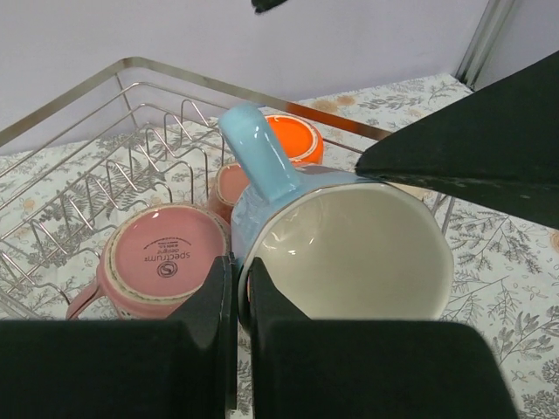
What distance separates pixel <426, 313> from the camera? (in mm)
154
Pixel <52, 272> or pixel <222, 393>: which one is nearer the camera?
pixel <222, 393>
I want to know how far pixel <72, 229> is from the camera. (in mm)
409
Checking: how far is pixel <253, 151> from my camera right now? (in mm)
133
